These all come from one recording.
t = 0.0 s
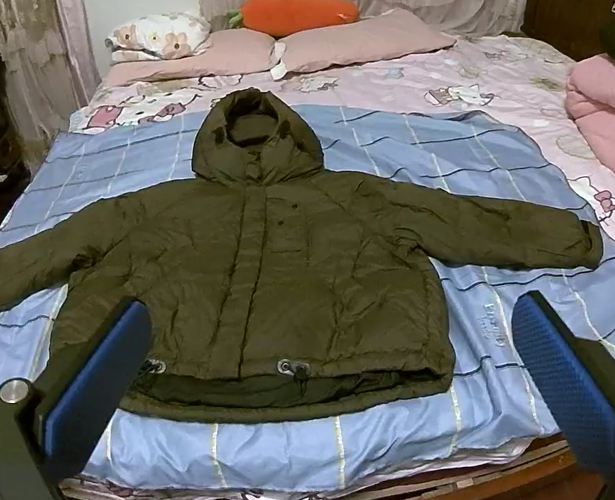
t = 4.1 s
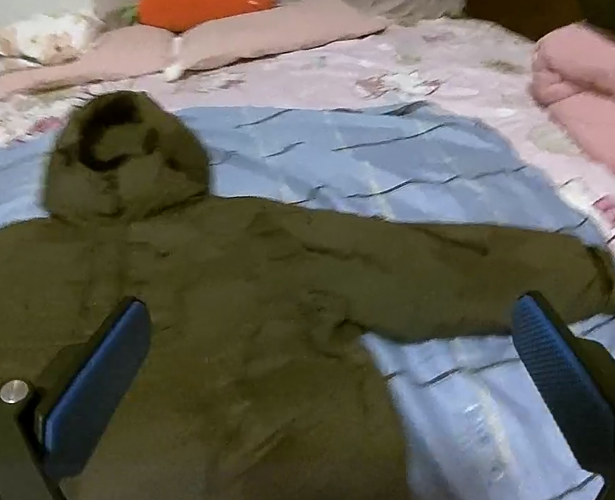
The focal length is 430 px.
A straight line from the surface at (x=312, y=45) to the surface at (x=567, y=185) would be 91.2 centimetres long.
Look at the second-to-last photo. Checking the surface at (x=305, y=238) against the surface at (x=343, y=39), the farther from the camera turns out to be the surface at (x=343, y=39).
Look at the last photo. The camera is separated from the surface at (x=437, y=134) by 76.2 centimetres.
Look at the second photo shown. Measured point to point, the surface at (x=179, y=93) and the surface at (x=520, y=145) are 82.0 centimetres apart.
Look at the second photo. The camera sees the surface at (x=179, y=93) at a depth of 102.0 centimetres.
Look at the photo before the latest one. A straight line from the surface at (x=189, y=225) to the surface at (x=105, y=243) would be 16.5 centimetres long.
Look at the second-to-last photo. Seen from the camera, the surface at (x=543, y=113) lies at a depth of 107.2 centimetres.
